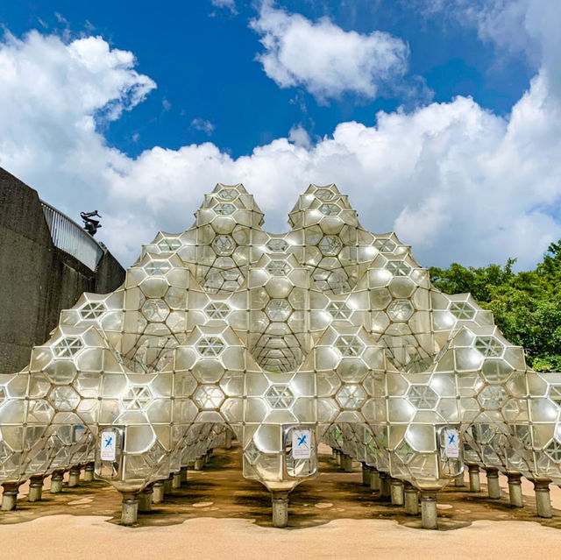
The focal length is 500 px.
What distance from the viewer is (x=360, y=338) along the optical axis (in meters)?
15.2

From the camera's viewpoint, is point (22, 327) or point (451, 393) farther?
point (22, 327)

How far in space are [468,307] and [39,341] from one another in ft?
63.1

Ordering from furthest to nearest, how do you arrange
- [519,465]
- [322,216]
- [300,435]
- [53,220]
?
[53,220]
[322,216]
[519,465]
[300,435]

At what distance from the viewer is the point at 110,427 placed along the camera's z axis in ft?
45.2

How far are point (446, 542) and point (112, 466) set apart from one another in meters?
8.70

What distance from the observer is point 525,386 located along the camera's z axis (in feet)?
48.1

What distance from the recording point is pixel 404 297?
18.1m

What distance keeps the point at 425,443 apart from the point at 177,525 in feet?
23.8

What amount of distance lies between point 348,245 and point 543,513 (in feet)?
38.5

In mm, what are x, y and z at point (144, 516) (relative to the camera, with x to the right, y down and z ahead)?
(-4058, 7046, 15031)

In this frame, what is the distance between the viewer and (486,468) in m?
18.3

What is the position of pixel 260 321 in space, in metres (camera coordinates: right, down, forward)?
(-0.72, 1.51, 18.45)

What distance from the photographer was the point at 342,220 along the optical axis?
21.3m

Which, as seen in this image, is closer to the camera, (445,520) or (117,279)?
(445,520)

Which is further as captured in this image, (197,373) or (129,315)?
(129,315)

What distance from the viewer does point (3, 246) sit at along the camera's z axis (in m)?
21.9

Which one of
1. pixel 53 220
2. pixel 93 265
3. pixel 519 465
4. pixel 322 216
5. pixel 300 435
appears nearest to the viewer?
pixel 300 435

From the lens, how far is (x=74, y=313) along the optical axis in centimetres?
1827

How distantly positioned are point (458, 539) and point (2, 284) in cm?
1986

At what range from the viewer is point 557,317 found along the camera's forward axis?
79.9 ft

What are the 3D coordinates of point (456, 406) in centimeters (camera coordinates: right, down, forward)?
(512, 368, 1472)

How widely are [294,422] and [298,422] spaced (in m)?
0.10
